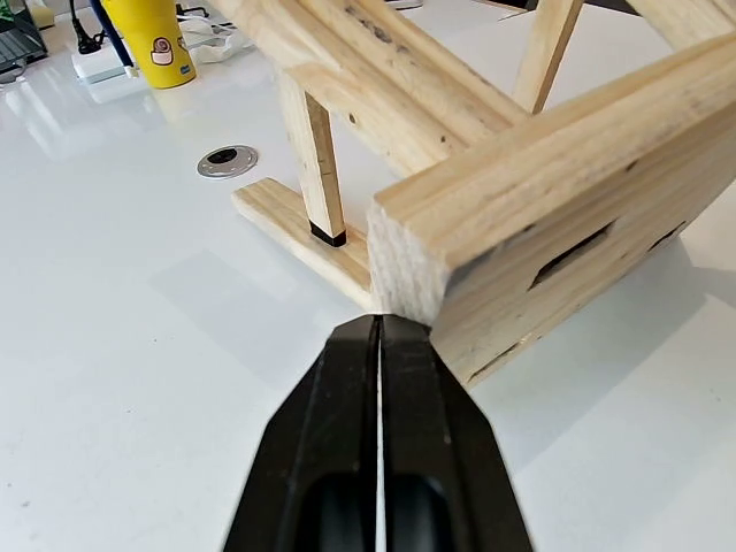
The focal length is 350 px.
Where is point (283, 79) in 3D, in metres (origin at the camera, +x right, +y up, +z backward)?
(-0.041, 0.098, -0.155)

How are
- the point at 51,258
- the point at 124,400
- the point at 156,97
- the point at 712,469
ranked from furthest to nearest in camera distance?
1. the point at 156,97
2. the point at 51,258
3. the point at 124,400
4. the point at 712,469

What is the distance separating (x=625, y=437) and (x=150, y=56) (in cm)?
64.3

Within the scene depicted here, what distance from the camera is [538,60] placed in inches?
7.87

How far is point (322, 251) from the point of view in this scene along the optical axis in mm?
229

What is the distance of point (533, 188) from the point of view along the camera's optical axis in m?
0.075

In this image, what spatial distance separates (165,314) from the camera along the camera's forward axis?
230 millimetres

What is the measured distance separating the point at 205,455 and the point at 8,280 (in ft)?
0.770

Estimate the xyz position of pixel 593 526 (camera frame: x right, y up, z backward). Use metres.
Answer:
(0.090, -0.093, -0.143)

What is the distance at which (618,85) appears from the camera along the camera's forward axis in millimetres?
92

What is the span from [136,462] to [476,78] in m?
0.220

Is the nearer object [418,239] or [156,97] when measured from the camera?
[418,239]

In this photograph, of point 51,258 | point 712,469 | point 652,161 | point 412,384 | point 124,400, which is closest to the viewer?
point 412,384

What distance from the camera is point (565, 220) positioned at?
0.081 meters

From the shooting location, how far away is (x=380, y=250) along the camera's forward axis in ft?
0.276

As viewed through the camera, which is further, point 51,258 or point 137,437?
point 51,258

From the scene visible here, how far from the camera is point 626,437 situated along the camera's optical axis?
16.4cm

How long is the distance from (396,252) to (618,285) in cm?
20.4

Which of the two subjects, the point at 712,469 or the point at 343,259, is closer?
the point at 712,469

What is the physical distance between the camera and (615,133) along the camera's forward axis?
83 millimetres

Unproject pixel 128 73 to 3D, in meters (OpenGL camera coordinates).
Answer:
(-0.346, 0.319, -0.486)

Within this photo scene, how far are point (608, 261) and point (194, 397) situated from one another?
0.700 feet

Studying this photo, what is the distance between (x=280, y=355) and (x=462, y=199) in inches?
6.23
